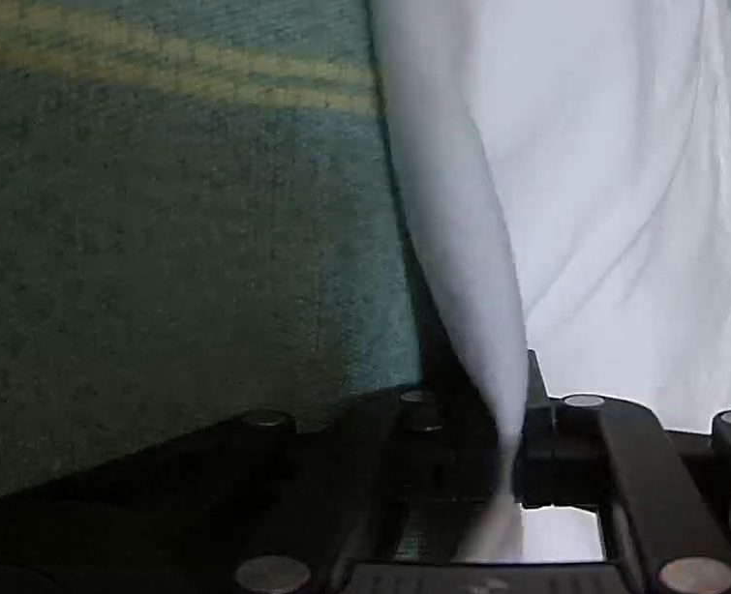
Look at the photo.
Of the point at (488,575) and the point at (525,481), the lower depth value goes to the point at (488,575).
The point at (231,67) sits 100 mm from the camera.
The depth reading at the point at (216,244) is 100 mm.
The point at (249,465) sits 84 mm from the camera.
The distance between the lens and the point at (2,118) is 76 mm.
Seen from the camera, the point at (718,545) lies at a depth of 62 mm.
